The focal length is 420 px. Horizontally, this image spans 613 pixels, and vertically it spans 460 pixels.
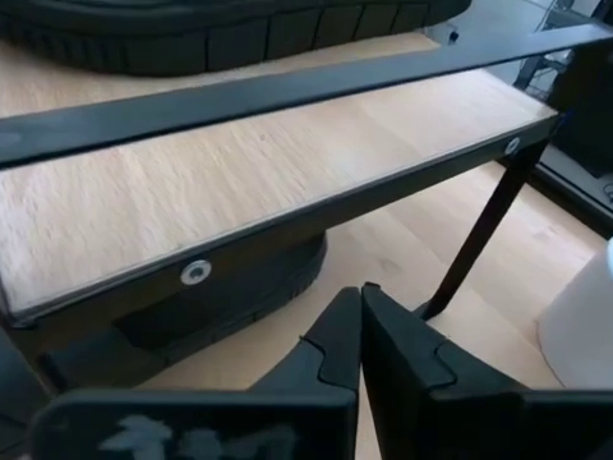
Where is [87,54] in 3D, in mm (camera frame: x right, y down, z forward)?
(-74, -60, 141)

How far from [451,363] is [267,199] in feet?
0.213

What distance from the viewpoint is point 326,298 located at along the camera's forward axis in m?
0.261

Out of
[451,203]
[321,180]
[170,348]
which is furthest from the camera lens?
[451,203]

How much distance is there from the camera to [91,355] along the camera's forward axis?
17.0cm

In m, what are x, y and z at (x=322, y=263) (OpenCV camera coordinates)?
(0.010, 0.021, 0.262)

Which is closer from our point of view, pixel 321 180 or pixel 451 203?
pixel 321 180

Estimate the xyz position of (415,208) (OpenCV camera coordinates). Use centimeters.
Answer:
(8.9, -1.7, 33.4)

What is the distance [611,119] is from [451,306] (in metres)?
2.223

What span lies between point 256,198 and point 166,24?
71 millimetres

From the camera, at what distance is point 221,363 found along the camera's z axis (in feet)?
0.730

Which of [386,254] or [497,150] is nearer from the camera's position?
[497,150]

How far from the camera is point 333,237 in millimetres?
299

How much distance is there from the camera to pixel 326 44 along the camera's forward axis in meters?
0.178

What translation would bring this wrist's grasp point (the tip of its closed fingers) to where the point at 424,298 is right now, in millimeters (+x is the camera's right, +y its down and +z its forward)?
(65, 27, 165)

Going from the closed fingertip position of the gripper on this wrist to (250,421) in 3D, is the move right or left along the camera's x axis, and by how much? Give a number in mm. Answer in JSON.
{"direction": "left", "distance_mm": 18}

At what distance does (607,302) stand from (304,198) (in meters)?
0.193

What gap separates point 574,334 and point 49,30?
0.289m

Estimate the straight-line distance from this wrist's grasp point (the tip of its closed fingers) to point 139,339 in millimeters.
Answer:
125

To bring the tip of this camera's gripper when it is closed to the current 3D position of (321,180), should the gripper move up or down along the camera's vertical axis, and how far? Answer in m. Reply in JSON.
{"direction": "up", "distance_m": 0.033}

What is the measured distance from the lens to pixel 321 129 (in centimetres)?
13.6

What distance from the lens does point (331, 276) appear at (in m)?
0.273

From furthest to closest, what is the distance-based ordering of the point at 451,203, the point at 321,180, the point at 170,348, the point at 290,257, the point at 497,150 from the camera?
the point at 451,203, the point at 290,257, the point at 170,348, the point at 497,150, the point at 321,180

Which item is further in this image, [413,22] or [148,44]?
[413,22]

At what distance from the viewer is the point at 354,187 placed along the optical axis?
0.120 meters

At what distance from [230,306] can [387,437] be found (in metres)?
0.149

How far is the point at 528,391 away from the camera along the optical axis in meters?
0.035
